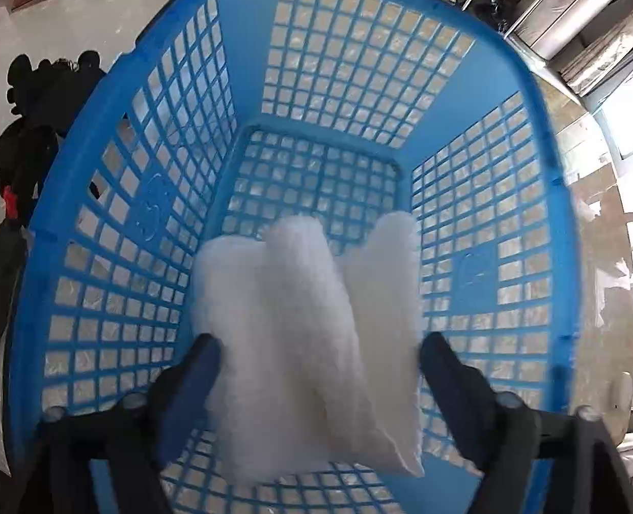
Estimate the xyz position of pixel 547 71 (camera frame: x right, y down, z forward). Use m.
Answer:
(1.309, -1.053, 1.170)

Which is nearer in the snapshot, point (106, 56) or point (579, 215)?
point (106, 56)

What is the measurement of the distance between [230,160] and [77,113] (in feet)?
0.407

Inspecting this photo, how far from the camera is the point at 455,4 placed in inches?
41.70

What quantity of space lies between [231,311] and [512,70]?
17.9 cm

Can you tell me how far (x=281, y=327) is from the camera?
11.3cm

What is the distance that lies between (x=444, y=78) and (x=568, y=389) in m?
0.172

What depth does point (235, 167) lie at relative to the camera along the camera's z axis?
8.11 inches

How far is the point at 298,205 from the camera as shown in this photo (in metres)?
0.209

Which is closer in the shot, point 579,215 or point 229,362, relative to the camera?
point 229,362

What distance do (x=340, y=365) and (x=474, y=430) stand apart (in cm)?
5.4

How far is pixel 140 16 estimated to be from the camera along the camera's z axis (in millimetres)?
227

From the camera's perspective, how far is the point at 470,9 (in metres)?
1.079

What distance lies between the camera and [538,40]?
1.047 m

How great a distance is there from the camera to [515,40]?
1.129 metres

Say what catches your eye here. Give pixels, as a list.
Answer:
- black plush toy (38, 110)
- white knitted towel (303, 344)
- blue basket (349, 49)

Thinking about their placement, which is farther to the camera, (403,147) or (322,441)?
(403,147)

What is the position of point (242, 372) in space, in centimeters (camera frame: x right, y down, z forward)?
(-2.7, 4.2, 10.5)
